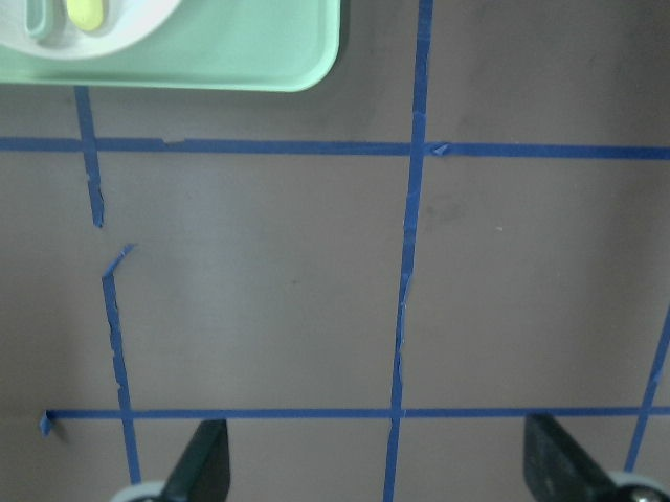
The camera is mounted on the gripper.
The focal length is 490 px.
Tell me the distance from the viewpoint to the point at 550,318. Give it in centimeters. 41.9cm.
Estimate, in the real 3D scene, the distance from the point at 436,267 to the point at 601,344. Give it in centimeters. 17.1cm.
What's the camera depth reading for the point at 554,324? Give it in centimeters. 42.1cm.
What's the z-distance of the point at 148,284 from the camera? Give it in centimeters. 39.5cm.
I need the actual distance from the point at 180,87 to the point at 321,320, not the on-screen one. Give it in centimeters. 21.0cm.
Straight-line distance, the point at 550,318 to the point at 148,284? Give it in centimeters. 33.9cm.
Identify the one closer to the camera: the point at 436,267 or the point at 180,87. The point at 180,87.
